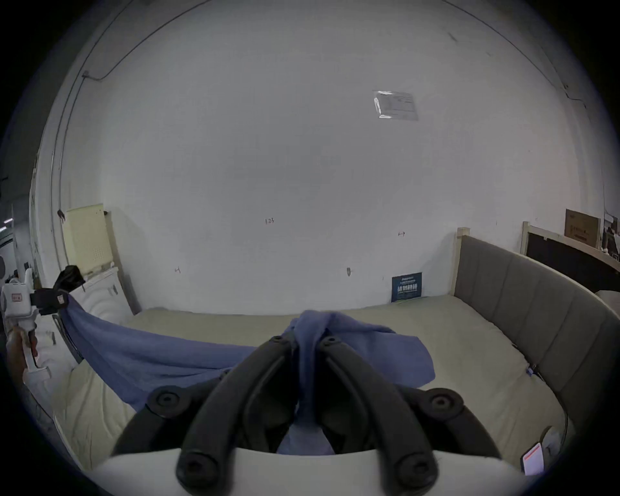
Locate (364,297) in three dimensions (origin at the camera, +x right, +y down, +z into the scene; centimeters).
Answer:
(27.5, 25.1, 88.3)

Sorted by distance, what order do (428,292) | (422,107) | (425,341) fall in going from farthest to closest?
1. (428,292)
2. (422,107)
3. (425,341)

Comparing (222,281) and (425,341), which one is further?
(222,281)

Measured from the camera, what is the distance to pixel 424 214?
0.768m

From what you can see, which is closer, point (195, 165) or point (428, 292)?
point (195, 165)

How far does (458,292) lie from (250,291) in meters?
1.076

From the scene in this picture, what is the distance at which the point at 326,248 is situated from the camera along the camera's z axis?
0.830 meters

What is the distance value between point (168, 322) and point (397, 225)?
1.346 meters

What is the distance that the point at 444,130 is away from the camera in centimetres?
64.9

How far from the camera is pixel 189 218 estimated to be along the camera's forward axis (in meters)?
0.817

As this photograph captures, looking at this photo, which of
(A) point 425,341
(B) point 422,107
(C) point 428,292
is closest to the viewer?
(A) point 425,341

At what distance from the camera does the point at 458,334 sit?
1.600 feet

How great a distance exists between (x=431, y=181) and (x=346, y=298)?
72.6 cm

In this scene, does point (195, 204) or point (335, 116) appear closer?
point (335, 116)

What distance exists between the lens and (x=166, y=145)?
711 mm

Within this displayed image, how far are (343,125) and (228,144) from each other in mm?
535

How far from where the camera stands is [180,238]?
0.847 m

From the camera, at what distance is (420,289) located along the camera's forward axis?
858 mm

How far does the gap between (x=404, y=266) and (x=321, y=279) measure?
420mm

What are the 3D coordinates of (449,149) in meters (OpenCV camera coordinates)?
(0.714, -0.511, 0.672)

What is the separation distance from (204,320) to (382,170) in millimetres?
1182

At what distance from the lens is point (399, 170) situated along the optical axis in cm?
72.6

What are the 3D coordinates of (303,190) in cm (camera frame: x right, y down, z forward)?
(-3.1, -25.2, 77.0)
